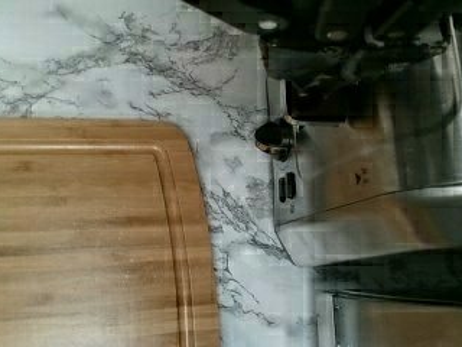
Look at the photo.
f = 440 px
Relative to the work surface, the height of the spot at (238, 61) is 0 mm.
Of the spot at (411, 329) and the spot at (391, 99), the spot at (411, 329) is lower.
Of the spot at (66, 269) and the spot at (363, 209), the spot at (66, 269) is lower.
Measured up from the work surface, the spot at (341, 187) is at 125 mm.
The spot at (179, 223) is 16 mm above the work surface.
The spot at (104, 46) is 0 mm above the work surface.
